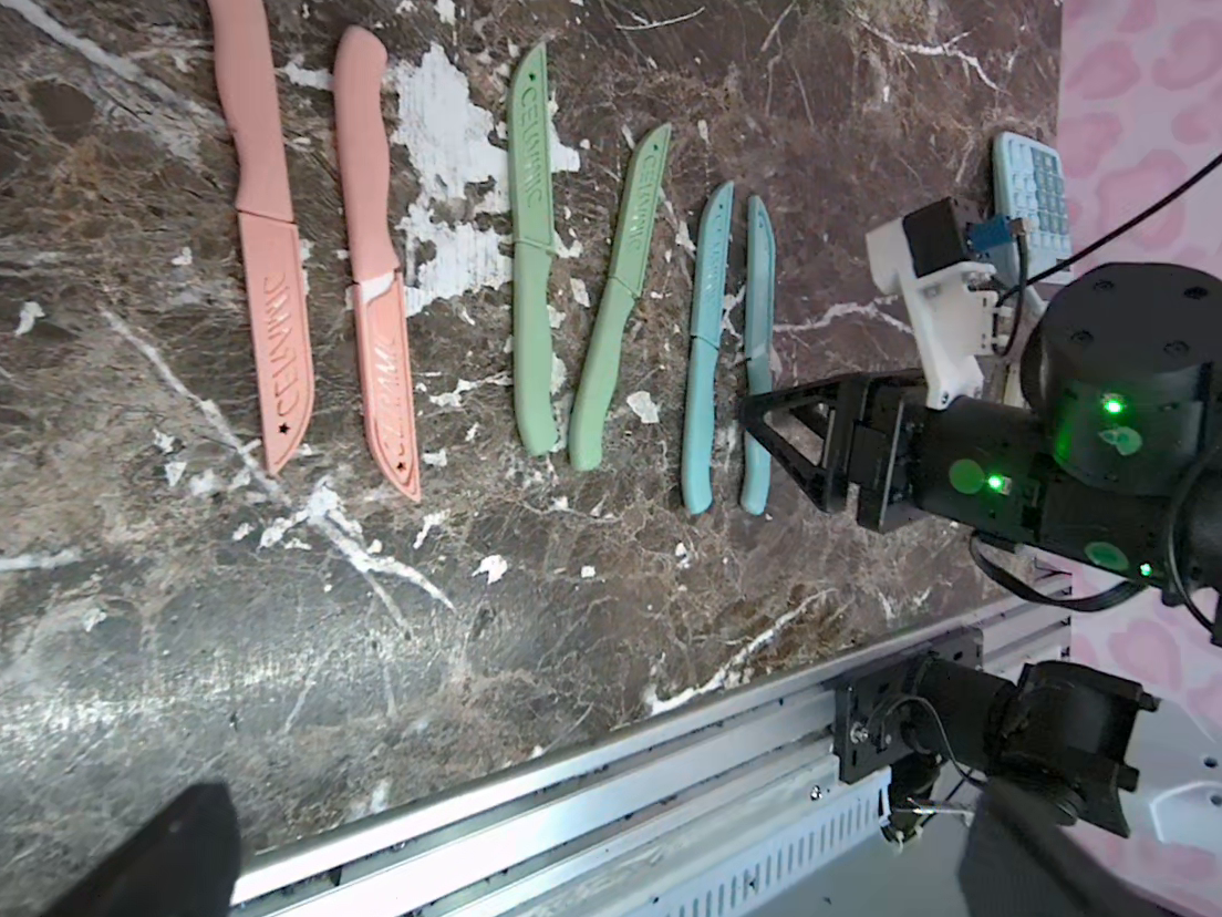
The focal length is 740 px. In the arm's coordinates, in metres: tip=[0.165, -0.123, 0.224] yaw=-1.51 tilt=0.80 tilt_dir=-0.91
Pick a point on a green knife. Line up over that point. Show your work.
Green knife: at (648, 167)
Spot straight below the gripper: (197, 538)
Gap right in the image ≈ 0.200 m
Gap up in the image ≈ 0.145 m
Image right, in the arm's axes = (cos(yaw), sin(yaw)) = (cos(-1.51), sin(-1.51)) = (0.061, -0.998)
Image up, in the arm's axes = (-sin(yaw), cos(yaw)) = (0.998, 0.061)
Move = gap right · image right + gap up · image up = 0.200 · (0.061, -0.998) + 0.145 · (0.998, 0.061) = (0.157, -0.191) m
New position = tip + move = (0.165, -0.123) + (0.157, -0.191) = (0.322, -0.314) m
Distance to move = √(0.157² + (-0.191)²) = 0.247 m
Lined up before moving (within 0.02 m)? 0.247 ≥ 0.02, so no
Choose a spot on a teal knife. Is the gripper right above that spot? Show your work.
Teal knife: at (700, 425)
Spot straight below the gripper: (197, 538)
Gap right in the image ≈ 0.236 m
Gap up in the image ≈ 0.025 m
Image right, in the arm's axes = (cos(yaw), sin(yaw)) = (cos(-1.51), sin(-1.51)) = (0.061, -0.998)
Image up, in the arm's axes = (-sin(yaw), cos(yaw)) = (0.998, 0.061)
Move = gap right · image right + gap up · image up = 0.236 · (0.061, -0.998) + 0.025 · (0.998, 0.061) = (0.039, -0.234) m
New position = tip + move = (0.165, -0.123) + (0.039, -0.234) = (0.204, -0.357) m
Distance to move = √(0.039² + (-0.234)²) = 0.237 m
Lined up (within 0.02 m)? 0.237 ≥ 0.02, so no
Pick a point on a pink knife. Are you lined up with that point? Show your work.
Pink knife: at (271, 250)
Spot straight below the gripper: (197, 538)
Gap right in the image ≈ 0.024 m
Gap up in the image ≈ 0.093 m
Image right, in the arm's axes = (cos(yaw), sin(yaw)) = (cos(-1.51), sin(-1.51)) = (0.061, -0.998)
Image up, in the arm's axes = (-sin(yaw), cos(yaw)) = (0.998, 0.061)
Move = gap right · image right + gap up · image up = 0.024 · (0.061, -0.998) + 0.093 · (0.998, 0.061) = (0.094, -0.018) m
New position = tip + move = (0.165, -0.123) + (0.094, -0.018) = (0.259, -0.141) m
Distance to move = √(0.094² + (-0.018)²) = 0.096 m
Lined up (within 0.02 m)? 0.096 ≥ 0.02, so no
